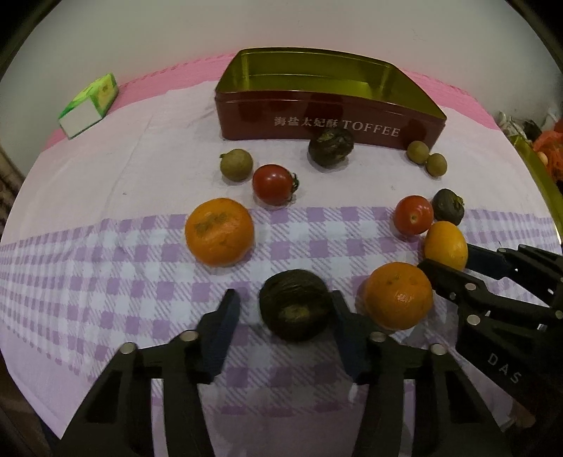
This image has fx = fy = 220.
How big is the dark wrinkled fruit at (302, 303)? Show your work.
Actual size ~ 3.7 cm
Opposite edges: (261, 313), (330, 297)
Size in the image = sqrt((330 - 261)**2 + (313 - 297)**2) = 71 px
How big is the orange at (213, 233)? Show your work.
Actual size ~ 4.0 cm
Opposite edges: (186, 238), (253, 226)
Size in the image = sqrt((253 - 186)**2 + (238 - 226)**2) = 68 px
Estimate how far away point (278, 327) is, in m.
0.104
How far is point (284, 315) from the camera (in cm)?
10.3
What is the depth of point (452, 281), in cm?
9.5
